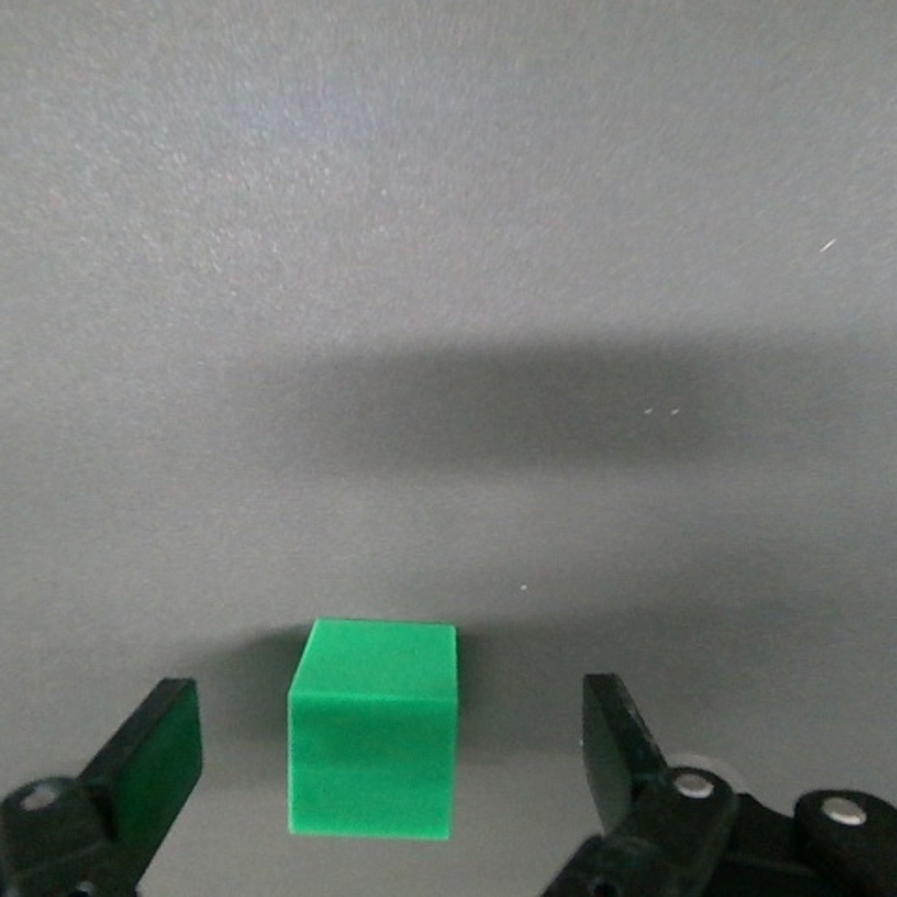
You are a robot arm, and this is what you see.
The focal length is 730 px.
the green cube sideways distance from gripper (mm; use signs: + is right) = -4
